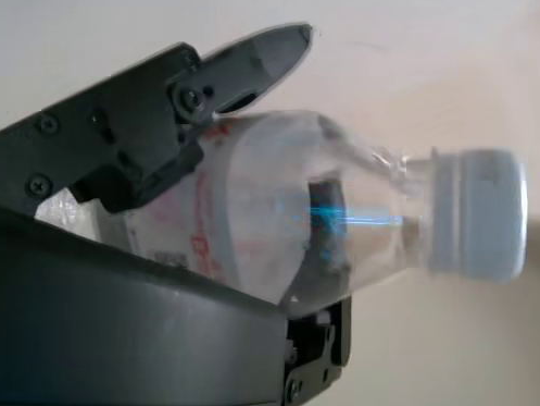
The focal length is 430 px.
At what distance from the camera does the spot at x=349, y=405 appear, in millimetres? approximately 740 mm
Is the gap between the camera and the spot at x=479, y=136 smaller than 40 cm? no
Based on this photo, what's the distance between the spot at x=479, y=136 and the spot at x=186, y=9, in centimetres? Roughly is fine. approximately 60 cm
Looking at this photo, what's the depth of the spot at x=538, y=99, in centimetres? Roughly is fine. approximately 71 cm
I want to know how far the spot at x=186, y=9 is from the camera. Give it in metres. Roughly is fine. approximately 0.31 m
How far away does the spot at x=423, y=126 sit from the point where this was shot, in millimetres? approximately 738 mm
